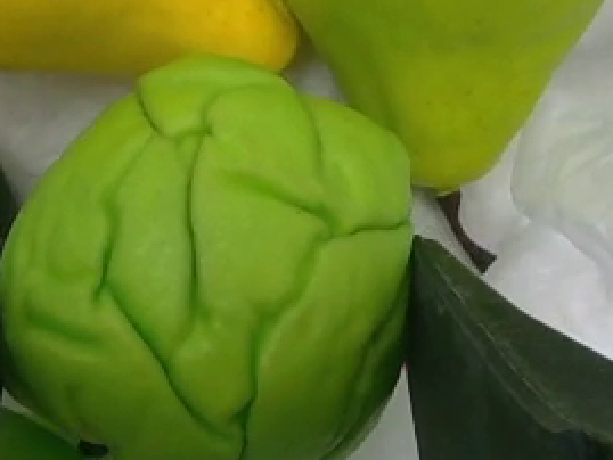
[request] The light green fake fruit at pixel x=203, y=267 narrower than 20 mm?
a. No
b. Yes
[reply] a
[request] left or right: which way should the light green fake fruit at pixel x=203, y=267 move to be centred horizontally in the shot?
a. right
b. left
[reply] a
